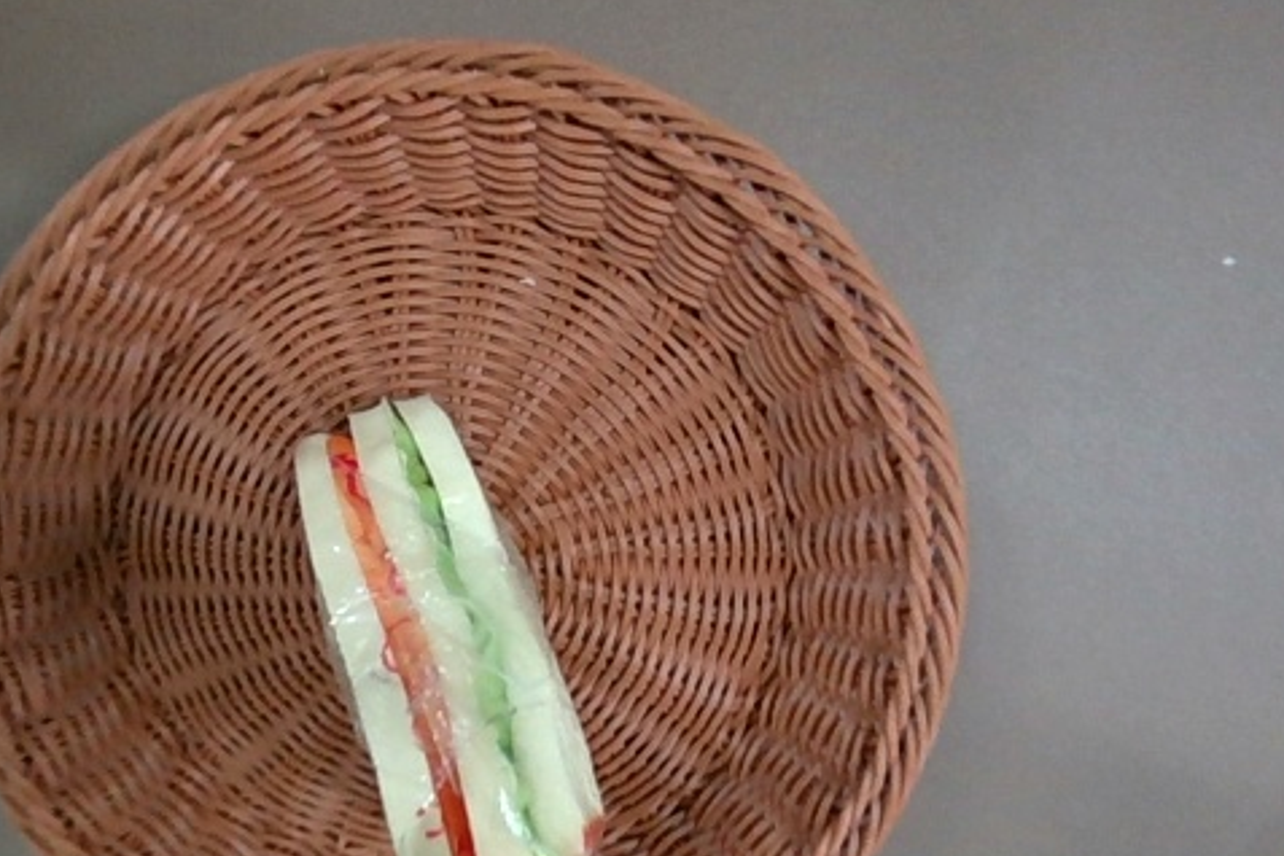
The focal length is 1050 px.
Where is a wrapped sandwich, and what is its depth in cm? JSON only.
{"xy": [442, 668], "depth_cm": 25.8}
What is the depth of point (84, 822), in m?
0.323
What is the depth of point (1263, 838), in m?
0.346
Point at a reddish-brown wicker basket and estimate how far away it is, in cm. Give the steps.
Position in the image: (711, 305)
Edge pixels: (35, 844), (857, 254)
Apparent span = √((857 − 35)² + (844 − 254)²) = 1012 px
Real span ≈ 29.1 cm
Depth = focal length × real span ÷ apparent span = 1050 × 29.1 ÷ 1012 = 30.2 cm
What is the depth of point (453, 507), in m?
0.284
